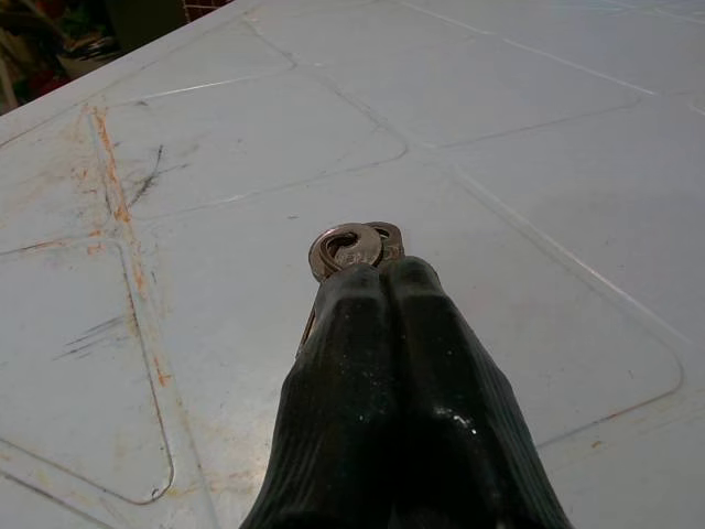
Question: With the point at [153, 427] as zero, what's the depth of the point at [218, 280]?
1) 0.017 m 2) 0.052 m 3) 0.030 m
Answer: 3

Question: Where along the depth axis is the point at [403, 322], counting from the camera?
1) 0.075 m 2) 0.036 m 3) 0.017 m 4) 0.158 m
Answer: 1

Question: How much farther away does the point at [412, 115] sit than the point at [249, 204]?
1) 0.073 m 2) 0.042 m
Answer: 2

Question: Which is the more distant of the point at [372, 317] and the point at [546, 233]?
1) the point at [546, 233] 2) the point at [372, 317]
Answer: 1

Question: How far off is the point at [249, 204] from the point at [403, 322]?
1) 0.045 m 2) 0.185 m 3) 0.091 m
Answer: 3

